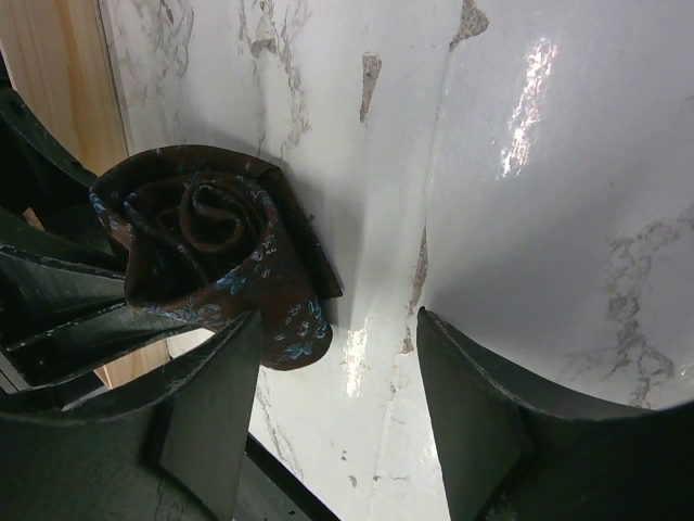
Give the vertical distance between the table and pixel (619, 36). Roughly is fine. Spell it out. zero centimetres
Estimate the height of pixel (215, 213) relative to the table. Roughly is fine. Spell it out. three centimetres
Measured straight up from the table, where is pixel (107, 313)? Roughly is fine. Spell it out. seven centimetres
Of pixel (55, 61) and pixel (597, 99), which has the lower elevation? pixel (597, 99)
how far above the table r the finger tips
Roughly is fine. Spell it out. two centimetres
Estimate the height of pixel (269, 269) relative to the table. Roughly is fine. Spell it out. three centimetres
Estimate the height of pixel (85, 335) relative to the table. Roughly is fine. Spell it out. eight centimetres
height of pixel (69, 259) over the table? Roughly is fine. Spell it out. eight centimetres
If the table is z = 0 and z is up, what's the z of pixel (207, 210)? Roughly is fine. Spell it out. three centimetres
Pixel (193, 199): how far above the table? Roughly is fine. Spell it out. three centimetres
